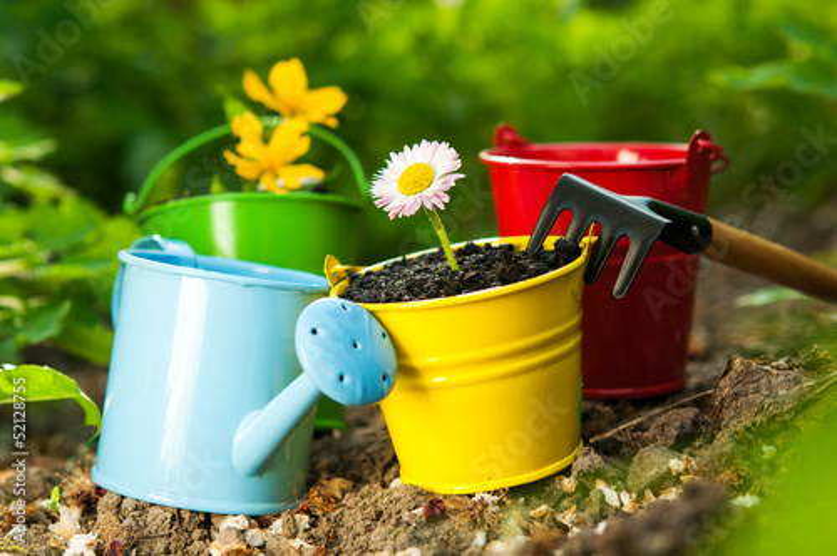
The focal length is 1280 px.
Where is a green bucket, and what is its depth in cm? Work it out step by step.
Position in the image: (256, 215)
Endpoints: (149, 175), (354, 255)
Size in pixels = √((354 − 149)² + (255 − 175)²) = 220 px
True size ≈ 8.1 cm
Depth = focal length × true size ÷ size in pixels = 1280 × 8.1 ÷ 220 = 47.1 cm
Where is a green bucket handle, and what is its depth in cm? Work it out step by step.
Position in the image: (225, 131)
Endpoints: (126, 196), (350, 148)
Size in pixels = √((350 − 126)² + (196 − 148)²) = 229 px
True size ≈ 8.8 cm
Depth = focal length × true size ÷ size in pixels = 1280 × 8.8 ÷ 229 = 49.2 cm
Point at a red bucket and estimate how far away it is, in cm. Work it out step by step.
Position in the image: (663, 278)
Endpoints: (580, 144), (667, 392)
Size in pixels = √((667 − 580)² + (392 − 144)²) = 263 px
True size ≈ 9.5 cm
Depth = focal length × true size ÷ size in pixels = 1280 × 9.5 ÷ 263 = 46.2 cm
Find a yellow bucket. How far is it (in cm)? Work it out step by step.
Position in the image: (486, 380)
Endpoints: (426, 488), (586, 240)
Size in pixels = √((586 − 426)² + (488 − 240)²) = 295 px
True size ≈ 9.1 cm
Depth = focal length × true size ÷ size in pixels = 1280 × 9.1 ÷ 295 = 39.5 cm
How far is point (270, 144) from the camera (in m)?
0.482
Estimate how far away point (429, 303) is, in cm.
38.2
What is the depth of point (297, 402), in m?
0.399
